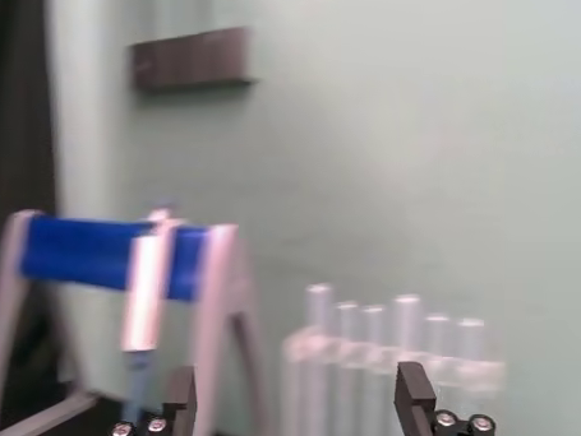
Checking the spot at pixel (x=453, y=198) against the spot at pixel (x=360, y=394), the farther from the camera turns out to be the spot at pixel (x=453, y=198).
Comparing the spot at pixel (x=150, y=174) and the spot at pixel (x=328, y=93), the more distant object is the spot at pixel (x=150, y=174).
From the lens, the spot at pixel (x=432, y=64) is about 734 mm away.
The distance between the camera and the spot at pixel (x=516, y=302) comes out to 723 mm.
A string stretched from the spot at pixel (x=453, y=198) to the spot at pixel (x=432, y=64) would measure 195 mm.
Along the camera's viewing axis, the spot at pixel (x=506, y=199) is 711 mm out.
